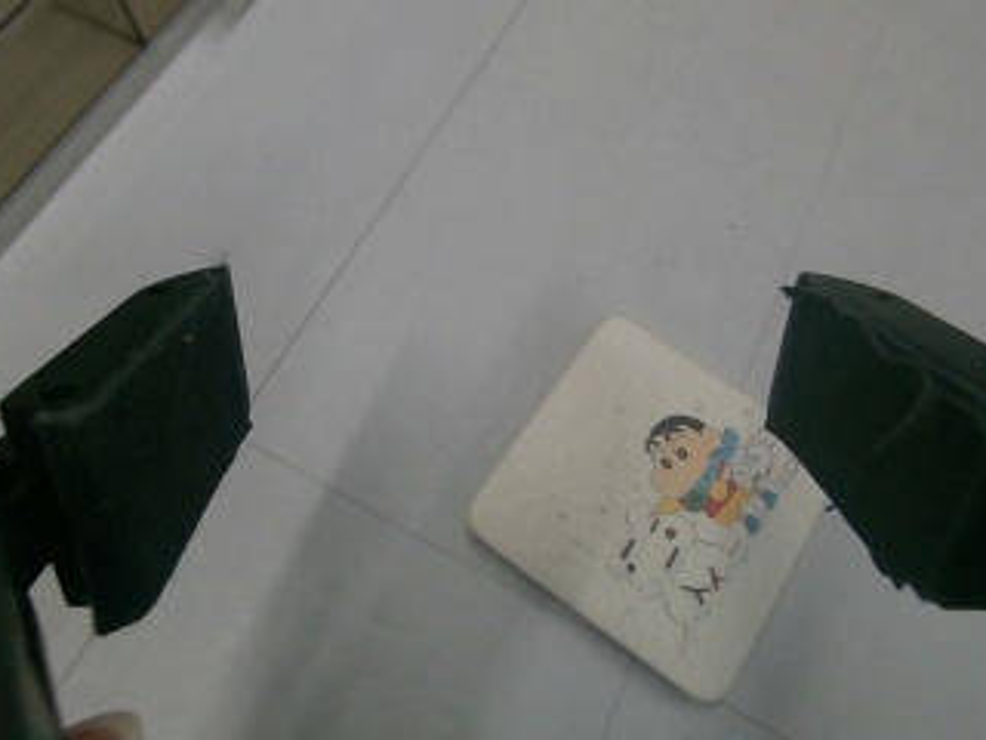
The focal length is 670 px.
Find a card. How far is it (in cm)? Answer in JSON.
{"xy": [651, 510], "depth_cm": 13.6}
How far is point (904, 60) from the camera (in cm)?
18.2
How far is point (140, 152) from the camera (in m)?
0.17
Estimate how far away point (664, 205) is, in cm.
16.4
